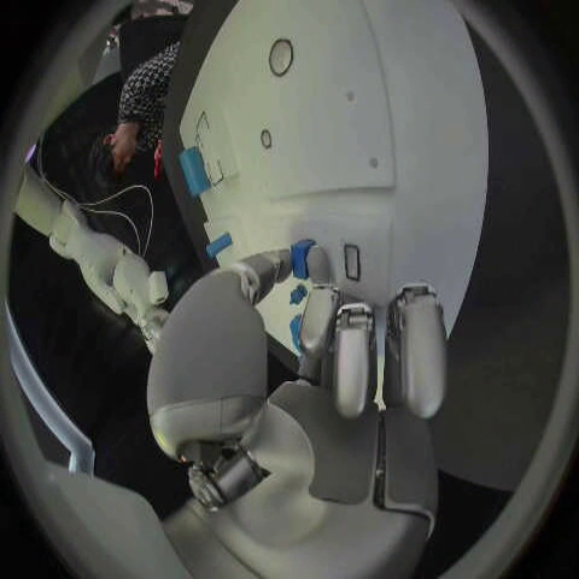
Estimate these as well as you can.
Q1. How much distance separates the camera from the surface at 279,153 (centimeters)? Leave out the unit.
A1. 11

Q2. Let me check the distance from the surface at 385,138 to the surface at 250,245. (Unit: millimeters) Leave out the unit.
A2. 173

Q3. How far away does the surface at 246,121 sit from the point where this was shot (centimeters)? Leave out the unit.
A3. 11

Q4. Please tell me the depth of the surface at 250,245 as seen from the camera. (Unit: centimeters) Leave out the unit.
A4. 20

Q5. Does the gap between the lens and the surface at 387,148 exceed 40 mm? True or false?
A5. true

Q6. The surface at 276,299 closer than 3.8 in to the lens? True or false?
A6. false

